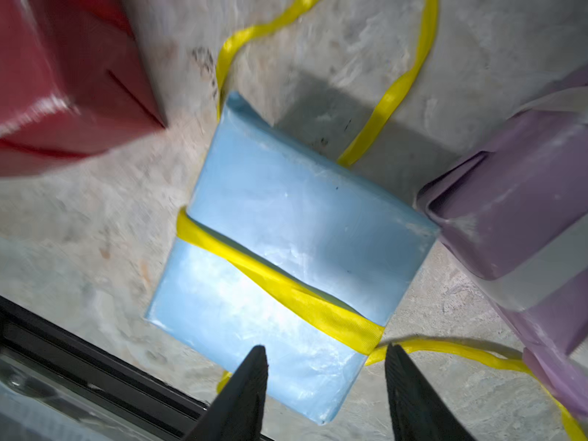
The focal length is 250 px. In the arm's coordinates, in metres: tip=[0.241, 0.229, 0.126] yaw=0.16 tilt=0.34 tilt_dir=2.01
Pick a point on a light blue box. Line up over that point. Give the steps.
Light blue box: at (286, 213)
Where the gripper would land: (330, 303)
Error right in the image: about -0.024 m
Error up in the image: about 0.047 m
Image right, in the arm's axes = (cos(yaw), sin(yaw)) = (cos(0.16), sin(0.16)) = (0.987, 0.159)
Image up, in the arm's axes = (-sin(yaw), cos(yaw)) = (-0.159, 0.987)
Move = error right * image right + error up * image up = -0.024 * (0.987, 0.159) + 0.047 * (-0.159, 0.987) = (-0.031, 0.043) m
New position = tip + move = (0.241, 0.229) + (-0.031, 0.043) = (0.210, 0.272) m
Distance to move = sqrt((-0.031)^2 + 0.043^2) = 0.053 m
Already lined up (within 0.02 m)? 0.053 >= 0.02, so no
